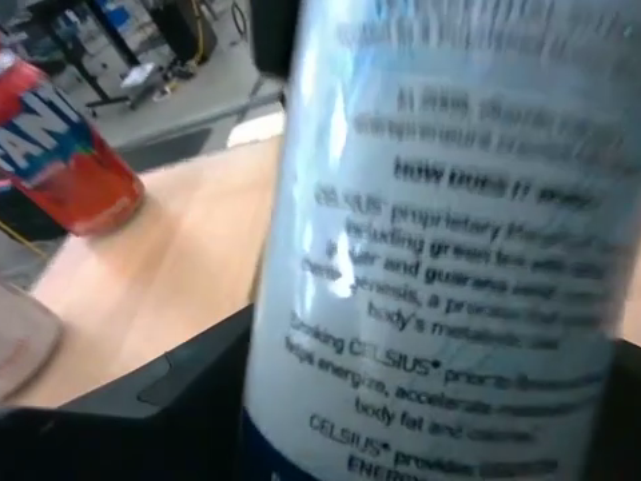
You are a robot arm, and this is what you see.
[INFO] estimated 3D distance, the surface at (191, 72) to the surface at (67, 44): 3.2 feet
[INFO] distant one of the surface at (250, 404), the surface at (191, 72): The surface at (191, 72)
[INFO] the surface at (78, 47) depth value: 13.3 feet
